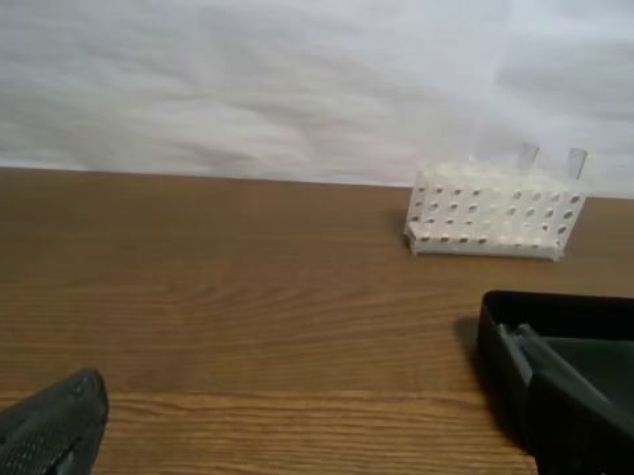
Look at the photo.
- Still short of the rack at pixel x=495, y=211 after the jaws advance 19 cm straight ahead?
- Yep
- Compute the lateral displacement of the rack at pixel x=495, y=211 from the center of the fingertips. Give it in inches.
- 7.0 in right
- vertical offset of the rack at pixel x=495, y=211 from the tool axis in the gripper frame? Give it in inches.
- 4.3 in down
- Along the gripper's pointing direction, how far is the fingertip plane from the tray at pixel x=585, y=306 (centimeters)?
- 24.2 cm
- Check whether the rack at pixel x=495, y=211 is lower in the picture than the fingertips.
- Nope
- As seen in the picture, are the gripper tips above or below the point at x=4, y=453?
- Above
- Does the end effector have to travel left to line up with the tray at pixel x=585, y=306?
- Nope
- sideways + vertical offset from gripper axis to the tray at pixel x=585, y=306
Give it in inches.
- 8.6 in right and 5.5 in down
